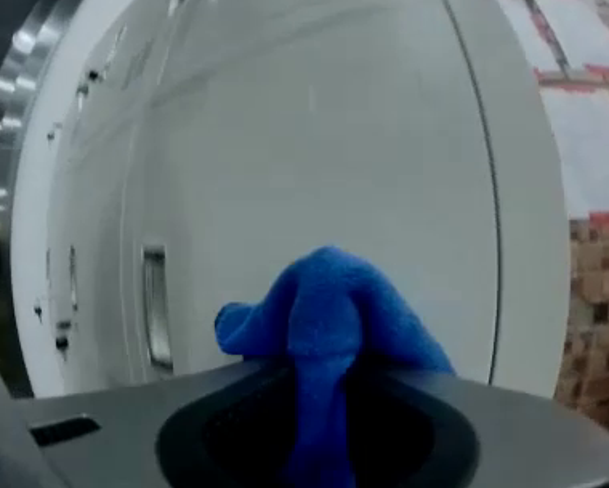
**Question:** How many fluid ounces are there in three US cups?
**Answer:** There are 24 US fluid ounces in three US cups.

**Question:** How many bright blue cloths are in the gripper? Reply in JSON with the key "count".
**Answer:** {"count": 1}

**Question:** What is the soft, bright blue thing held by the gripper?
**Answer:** A cloth

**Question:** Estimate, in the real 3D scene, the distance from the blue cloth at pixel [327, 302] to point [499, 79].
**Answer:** ~0.124 metres.

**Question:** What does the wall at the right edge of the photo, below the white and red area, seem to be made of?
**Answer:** It seems to be made of brown bricks or blocks.

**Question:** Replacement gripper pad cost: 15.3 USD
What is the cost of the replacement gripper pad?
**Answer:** The replacement gripper pad costs 15.3 USD.

